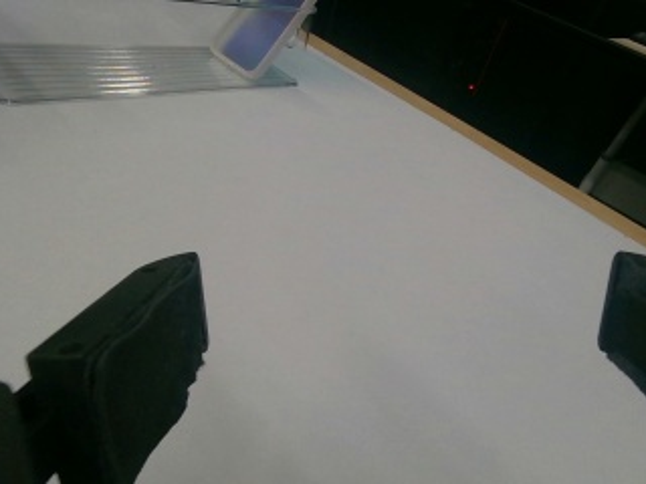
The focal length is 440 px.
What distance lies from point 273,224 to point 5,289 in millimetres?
130

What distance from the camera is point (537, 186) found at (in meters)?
0.408

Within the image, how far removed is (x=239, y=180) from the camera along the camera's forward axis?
0.965ft

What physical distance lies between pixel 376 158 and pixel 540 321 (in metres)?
0.186

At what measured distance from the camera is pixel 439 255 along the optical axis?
0.935 ft

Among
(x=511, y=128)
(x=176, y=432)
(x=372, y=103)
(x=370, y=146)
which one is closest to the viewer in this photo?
(x=176, y=432)

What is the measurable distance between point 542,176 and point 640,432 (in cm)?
33.1

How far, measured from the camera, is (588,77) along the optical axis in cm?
141.3

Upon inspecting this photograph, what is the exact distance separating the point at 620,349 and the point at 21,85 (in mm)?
376

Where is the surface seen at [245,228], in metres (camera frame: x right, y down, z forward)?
(-0.044, -0.008, 0.258)

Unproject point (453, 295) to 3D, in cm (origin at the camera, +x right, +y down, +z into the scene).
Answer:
(7.8, 3.2, 25.7)

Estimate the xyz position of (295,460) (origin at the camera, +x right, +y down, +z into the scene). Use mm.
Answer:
(-10, 82, 164)

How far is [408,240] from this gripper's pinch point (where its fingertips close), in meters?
0.182

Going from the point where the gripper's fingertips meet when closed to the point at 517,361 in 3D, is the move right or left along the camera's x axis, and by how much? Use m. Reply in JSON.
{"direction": "right", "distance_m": 0.086}

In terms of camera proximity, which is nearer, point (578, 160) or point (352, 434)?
point (352, 434)

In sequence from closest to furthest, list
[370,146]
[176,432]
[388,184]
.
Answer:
[176,432] → [388,184] → [370,146]

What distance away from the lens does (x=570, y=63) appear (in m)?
1.431

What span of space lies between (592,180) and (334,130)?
1.454 metres

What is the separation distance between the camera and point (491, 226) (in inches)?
12.94

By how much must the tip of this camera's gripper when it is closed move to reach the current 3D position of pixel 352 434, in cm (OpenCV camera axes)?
(-0.7, 7.2, 6.6)

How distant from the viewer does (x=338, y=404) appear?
0.610ft

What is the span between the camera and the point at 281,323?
21.2 centimetres

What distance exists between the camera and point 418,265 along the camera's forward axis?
271mm

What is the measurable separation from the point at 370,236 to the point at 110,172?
16.1cm

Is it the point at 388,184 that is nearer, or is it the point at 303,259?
the point at 303,259

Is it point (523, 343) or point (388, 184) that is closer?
point (523, 343)

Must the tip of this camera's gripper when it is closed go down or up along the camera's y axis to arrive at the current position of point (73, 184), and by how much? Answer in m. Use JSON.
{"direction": "up", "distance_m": 0.038}
